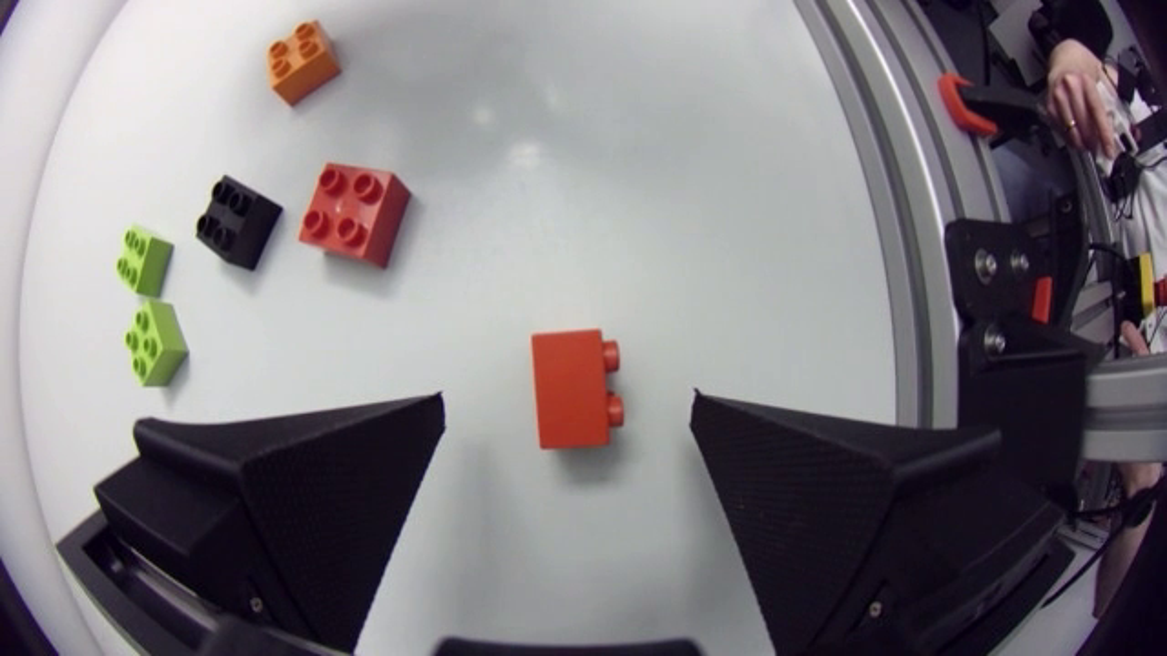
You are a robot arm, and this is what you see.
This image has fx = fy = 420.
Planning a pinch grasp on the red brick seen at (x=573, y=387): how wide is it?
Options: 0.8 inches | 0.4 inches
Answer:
0.8 inches
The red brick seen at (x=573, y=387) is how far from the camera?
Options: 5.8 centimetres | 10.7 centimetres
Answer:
10.7 centimetres
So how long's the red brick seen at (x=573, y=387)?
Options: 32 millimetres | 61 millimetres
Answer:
32 millimetres
